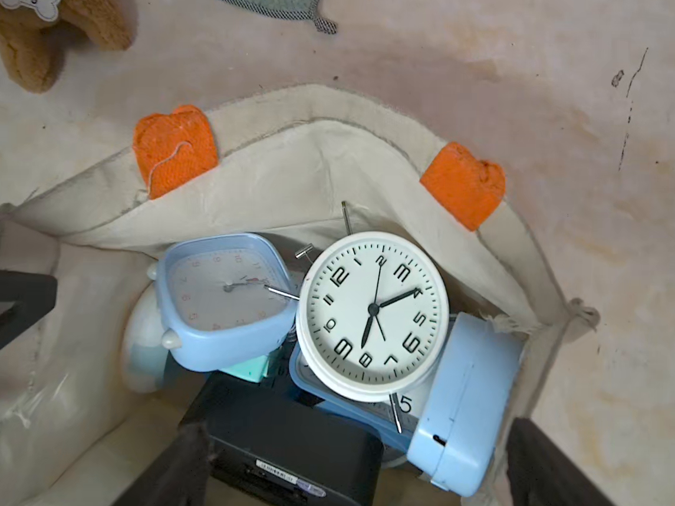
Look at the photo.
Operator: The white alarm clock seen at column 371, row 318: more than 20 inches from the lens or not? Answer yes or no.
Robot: No.
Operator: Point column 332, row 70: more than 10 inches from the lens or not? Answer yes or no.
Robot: Yes.
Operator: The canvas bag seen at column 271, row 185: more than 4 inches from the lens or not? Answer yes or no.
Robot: Yes.
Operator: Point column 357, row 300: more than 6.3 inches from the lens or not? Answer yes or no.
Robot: Yes.
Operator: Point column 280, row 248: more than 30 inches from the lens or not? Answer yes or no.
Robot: No.
